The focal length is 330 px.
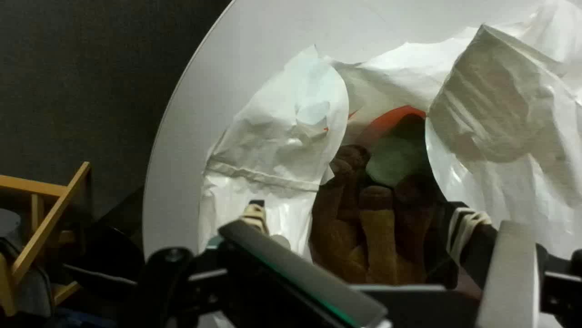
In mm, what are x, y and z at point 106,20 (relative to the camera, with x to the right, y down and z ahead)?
(-792, -616, 1419)

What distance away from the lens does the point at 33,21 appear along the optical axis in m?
1.474

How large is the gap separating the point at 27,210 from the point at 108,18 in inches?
42.79

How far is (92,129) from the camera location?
1.640 metres

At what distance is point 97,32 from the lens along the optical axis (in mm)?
1444

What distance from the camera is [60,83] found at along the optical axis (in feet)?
5.148

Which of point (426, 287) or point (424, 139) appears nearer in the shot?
point (426, 287)

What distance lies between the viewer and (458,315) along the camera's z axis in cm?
8.3

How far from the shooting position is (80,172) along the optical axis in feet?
5.615

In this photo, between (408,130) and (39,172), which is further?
(39,172)

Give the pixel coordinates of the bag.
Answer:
(268, 155)

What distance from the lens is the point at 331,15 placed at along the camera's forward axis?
0.279 meters

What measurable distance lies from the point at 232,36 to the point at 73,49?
5.120ft

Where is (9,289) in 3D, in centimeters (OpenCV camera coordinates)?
(-116.9, 50.9, 137.7)

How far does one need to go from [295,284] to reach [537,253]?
0.268 feet

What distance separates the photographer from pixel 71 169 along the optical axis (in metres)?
1.757

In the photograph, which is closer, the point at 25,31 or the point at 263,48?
the point at 263,48
